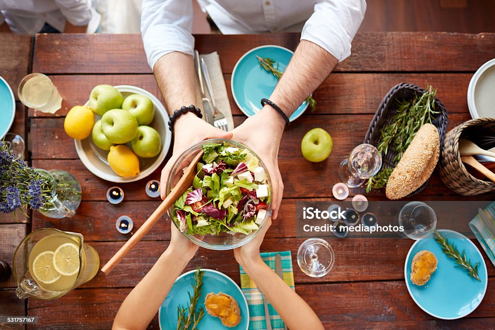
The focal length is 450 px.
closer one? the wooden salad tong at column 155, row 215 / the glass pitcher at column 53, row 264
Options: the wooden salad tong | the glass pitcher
the wooden salad tong
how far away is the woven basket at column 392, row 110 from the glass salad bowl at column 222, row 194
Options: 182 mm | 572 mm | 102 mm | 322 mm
572 mm
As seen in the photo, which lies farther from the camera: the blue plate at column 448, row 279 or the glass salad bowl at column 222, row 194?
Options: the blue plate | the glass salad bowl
the blue plate
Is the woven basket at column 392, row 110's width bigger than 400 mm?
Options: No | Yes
No
